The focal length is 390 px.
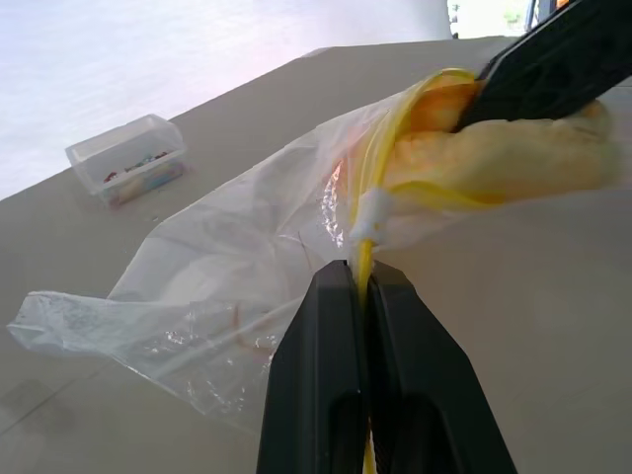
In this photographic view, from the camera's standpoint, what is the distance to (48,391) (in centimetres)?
21.4

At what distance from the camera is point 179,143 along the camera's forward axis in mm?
449

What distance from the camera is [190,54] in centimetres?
80.1

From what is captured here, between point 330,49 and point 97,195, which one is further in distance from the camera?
point 330,49

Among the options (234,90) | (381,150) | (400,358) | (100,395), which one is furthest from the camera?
(234,90)

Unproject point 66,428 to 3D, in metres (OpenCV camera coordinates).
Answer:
(-0.122, 0.092, 0.191)

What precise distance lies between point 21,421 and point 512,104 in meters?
0.266

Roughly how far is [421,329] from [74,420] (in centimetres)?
20.0

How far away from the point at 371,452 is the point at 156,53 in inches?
33.81

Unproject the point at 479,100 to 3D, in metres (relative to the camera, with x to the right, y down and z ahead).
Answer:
(0.049, -0.042, 0.115)

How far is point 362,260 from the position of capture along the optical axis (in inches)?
3.31

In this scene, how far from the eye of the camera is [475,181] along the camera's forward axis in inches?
4.09

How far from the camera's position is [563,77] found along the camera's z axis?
0.114 meters

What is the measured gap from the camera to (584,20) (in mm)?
107

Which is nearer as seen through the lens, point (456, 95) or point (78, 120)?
point (456, 95)

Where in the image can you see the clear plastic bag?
[246,267]

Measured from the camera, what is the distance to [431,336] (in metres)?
0.067
